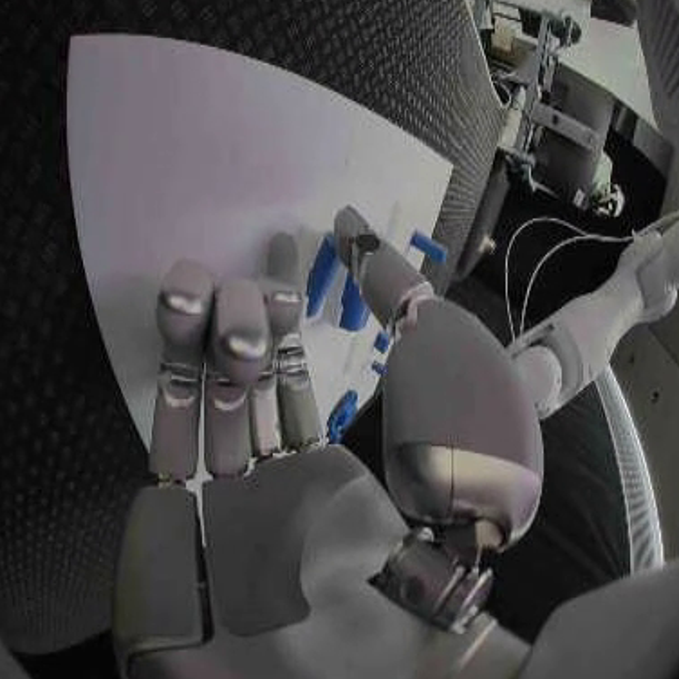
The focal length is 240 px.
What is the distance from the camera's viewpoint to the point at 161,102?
0.051 m

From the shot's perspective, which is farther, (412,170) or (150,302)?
(412,170)

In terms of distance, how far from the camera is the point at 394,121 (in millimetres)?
155

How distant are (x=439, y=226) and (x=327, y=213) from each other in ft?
0.945

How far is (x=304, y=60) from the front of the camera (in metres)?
0.083

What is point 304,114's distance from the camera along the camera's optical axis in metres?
0.097

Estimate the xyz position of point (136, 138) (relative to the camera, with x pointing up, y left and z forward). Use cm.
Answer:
(5.3, 6.8, 5.1)

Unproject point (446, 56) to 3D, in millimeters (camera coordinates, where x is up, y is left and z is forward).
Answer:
(220, -113, 160)

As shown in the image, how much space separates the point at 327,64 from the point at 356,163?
5.6 cm

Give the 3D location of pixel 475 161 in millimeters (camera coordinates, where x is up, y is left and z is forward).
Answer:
(271, -275, 381)

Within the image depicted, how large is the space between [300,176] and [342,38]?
0.224 feet

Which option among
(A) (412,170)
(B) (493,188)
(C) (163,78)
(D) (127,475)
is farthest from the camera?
(B) (493,188)

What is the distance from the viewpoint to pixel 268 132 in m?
0.089

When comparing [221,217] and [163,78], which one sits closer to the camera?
[163,78]

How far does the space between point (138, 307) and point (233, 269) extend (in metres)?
0.049

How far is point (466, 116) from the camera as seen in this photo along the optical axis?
0.258 m

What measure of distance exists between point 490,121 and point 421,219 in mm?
325

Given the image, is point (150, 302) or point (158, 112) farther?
point (150, 302)

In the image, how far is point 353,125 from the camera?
123 millimetres

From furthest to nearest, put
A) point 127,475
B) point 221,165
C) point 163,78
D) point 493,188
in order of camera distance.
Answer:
1. point 493,188
2. point 127,475
3. point 221,165
4. point 163,78

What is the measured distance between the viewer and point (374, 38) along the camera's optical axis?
0.329 feet

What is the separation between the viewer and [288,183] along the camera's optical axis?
11.1 cm

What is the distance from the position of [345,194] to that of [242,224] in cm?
7.5
